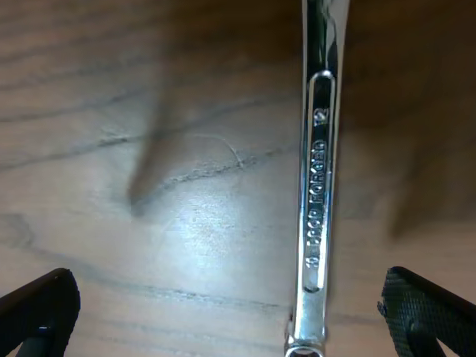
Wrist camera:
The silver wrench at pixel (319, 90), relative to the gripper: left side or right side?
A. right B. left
A
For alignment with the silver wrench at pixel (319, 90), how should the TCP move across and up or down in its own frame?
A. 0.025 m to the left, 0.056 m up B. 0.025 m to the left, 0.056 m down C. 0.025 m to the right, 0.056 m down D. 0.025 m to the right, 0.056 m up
D
